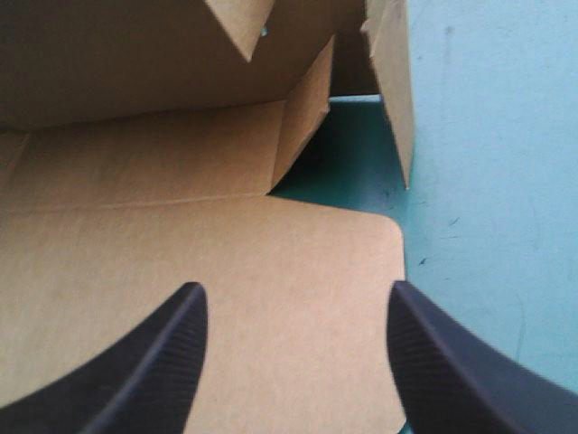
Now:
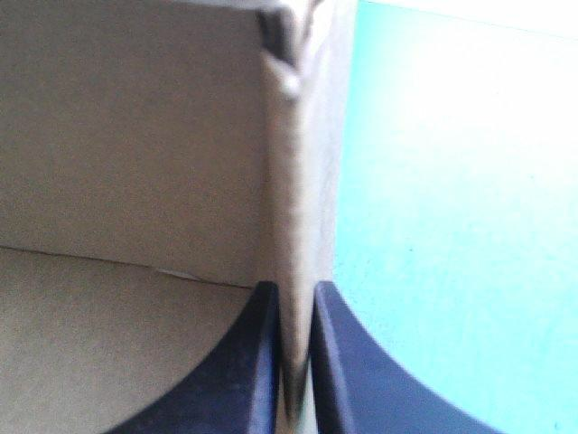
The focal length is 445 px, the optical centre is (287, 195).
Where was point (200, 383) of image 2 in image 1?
on the gripper
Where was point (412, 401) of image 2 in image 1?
on the gripper
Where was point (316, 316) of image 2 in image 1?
on the gripper
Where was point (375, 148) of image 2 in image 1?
out of view
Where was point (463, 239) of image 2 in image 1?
out of view
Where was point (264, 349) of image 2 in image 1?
on the gripper
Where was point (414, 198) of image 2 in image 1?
out of view
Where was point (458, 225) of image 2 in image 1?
out of view
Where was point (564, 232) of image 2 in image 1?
out of view
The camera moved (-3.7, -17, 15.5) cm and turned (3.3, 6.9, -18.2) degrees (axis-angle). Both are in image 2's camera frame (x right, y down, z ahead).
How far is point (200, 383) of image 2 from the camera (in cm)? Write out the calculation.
In image 1: it moves with the camera, so can't triangulate
Depth ≈ 7.3 cm
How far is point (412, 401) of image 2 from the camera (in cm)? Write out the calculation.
In image 1: it moves with the camera, so can't triangulate
Depth ≈ 6.7 cm
